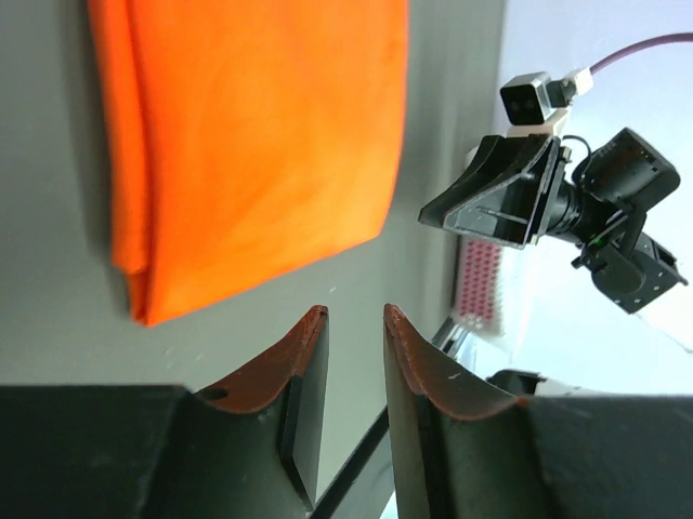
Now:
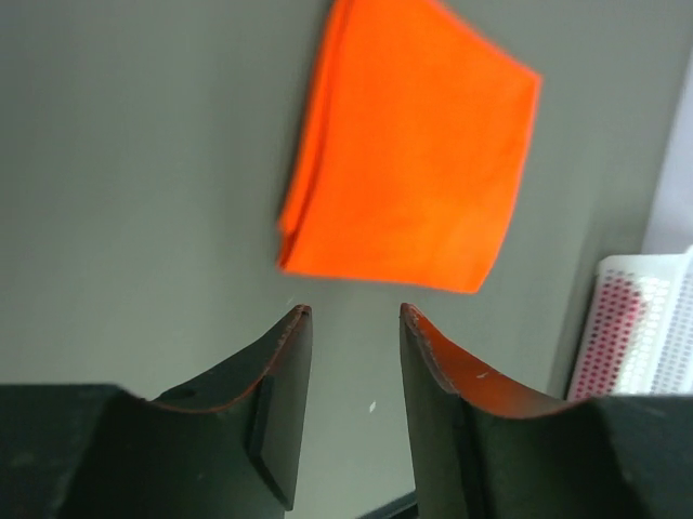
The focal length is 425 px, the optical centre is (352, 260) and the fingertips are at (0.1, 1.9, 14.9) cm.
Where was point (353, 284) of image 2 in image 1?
[249, 294]
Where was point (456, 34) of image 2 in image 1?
out of view
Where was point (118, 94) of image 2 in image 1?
out of view
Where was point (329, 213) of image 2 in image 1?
[194, 221]
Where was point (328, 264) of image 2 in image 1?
[213, 289]
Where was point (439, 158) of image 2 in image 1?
[324, 88]
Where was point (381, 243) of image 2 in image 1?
[277, 232]
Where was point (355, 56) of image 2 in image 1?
out of view
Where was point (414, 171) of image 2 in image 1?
[298, 117]
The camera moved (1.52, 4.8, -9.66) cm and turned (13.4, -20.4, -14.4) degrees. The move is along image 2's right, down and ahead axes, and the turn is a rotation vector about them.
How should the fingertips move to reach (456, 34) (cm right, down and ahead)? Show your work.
In image 1: out of view, so can't triangulate
Depth by eye ≈ 31.3 cm
Right of the camera ≈ 7.8 cm
Down from the camera ≈ -16.9 cm
Offset = (right, down, depth) - fingertips = (7.8, -16.9, 31.3) - (0.1, 1.9, 14.9) = (7.7, -18.8, 16.4) cm
Would closing now pinch that exact spot? no
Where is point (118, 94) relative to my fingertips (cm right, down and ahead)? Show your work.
In image 1: out of view, so can't triangulate
Depth by eye ≈ 21.0 cm
Right of the camera ≈ -11.7 cm
Down from the camera ≈ -8.3 cm
Offset = (right, down, depth) - fingertips = (-11.7, -8.3, 21.0) - (0.1, 1.9, 14.9) = (-11.8, -10.2, 6.1) cm
Would closing now pinch that exact spot? no
